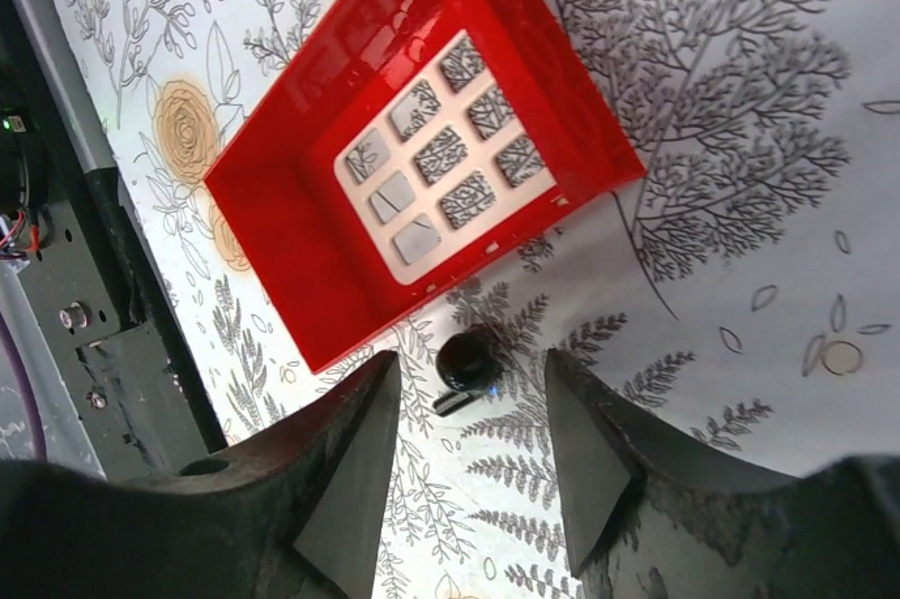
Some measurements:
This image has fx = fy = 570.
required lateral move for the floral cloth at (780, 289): right
